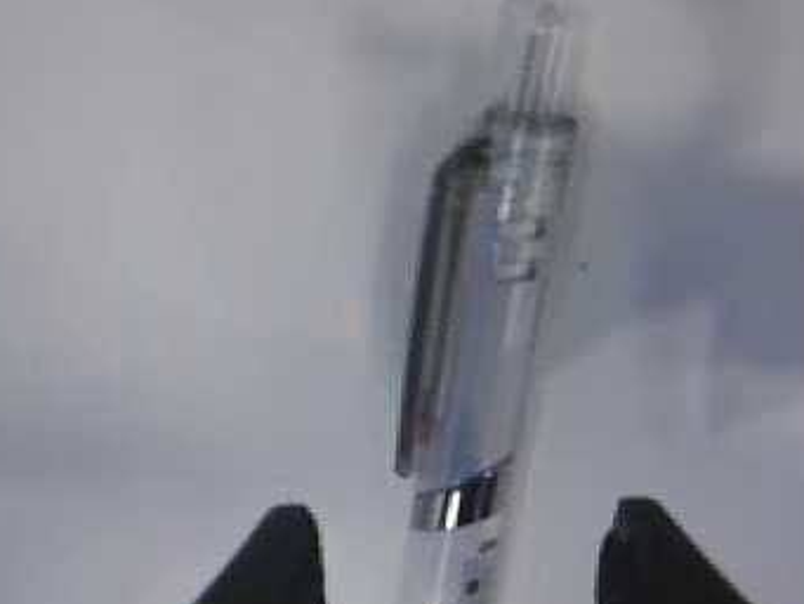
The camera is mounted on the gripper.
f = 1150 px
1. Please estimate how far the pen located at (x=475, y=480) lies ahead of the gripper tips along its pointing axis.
0.8 in.
